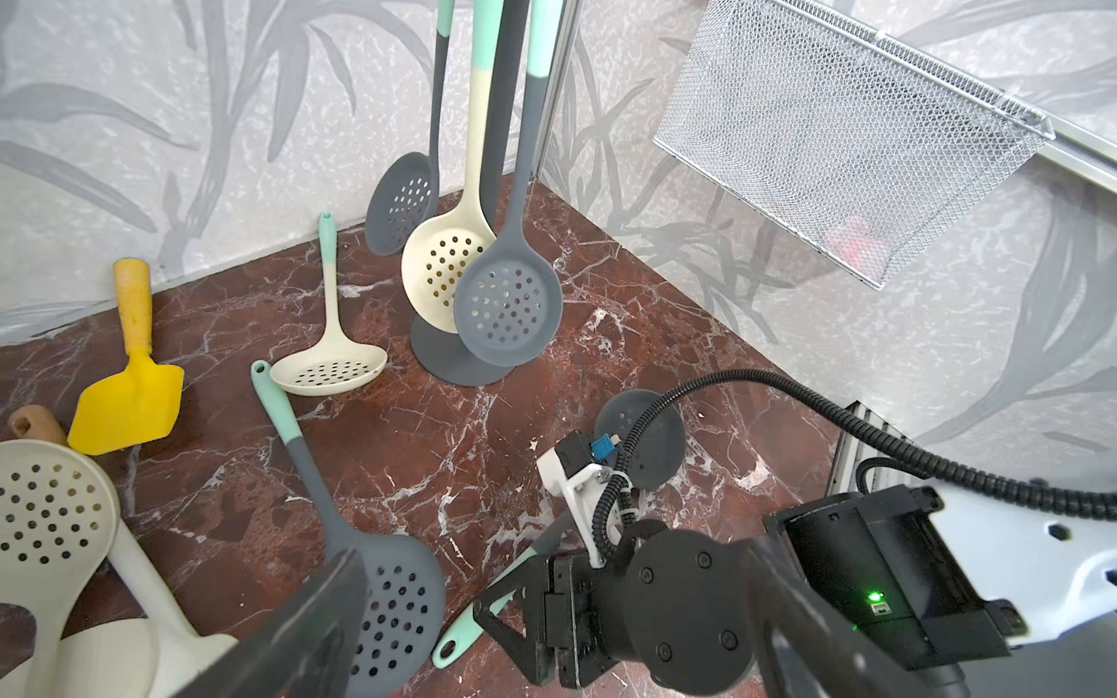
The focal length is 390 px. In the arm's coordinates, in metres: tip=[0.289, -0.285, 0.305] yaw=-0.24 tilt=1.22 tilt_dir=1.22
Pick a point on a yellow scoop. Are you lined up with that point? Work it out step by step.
Yellow scoop: pixel (125, 415)
Spot straight below the gripper: (454, 677)
Offset right in the image: about -0.303 m
Offset up in the image: about 0.158 m
Image right, in the arm's axes = (cos(yaw), sin(yaw)) = (cos(-0.24), sin(-0.24)) = (0.971, -0.238)
Image up, in the arm's axes = (-sin(yaw), cos(yaw)) = (0.238, 0.971)
Move = offset right * image right + offset up * image up = -0.303 * (0.971, -0.238) + 0.158 * (0.238, 0.971) = (-0.257, 0.226) m
New position = tip + move = (0.289, -0.285) + (-0.257, 0.226) = (0.032, -0.059) m
Distance to move = sqrt((-0.257)^2 + 0.226^2) = 0.342 m
Lined up (within 0.02 m)? 0.342 >= 0.02, so no
